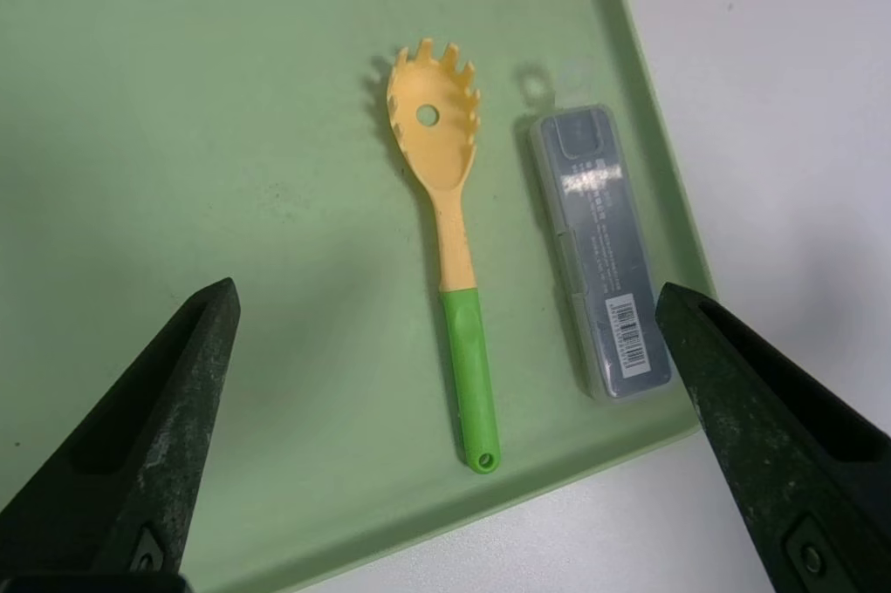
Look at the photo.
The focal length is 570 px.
Operator: Hit the grey translucent case at (601, 252) from its right side, as seen in the image: would it move toward the picture's middle?
Robot: yes
Operator: Suppose the pale green tray at (69, 175) gets flicked horizontally so it leaves the picture as soon as possible. Does it go left or right?
Robot: left
